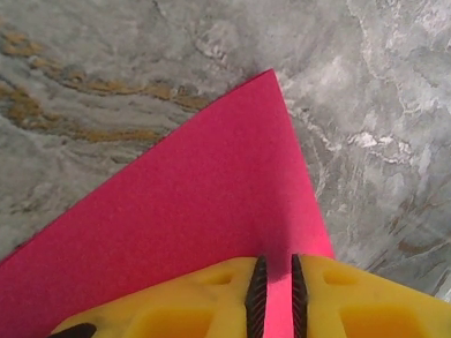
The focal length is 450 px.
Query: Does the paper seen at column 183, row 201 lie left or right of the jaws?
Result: Left
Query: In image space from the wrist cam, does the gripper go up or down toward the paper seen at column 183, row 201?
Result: Up
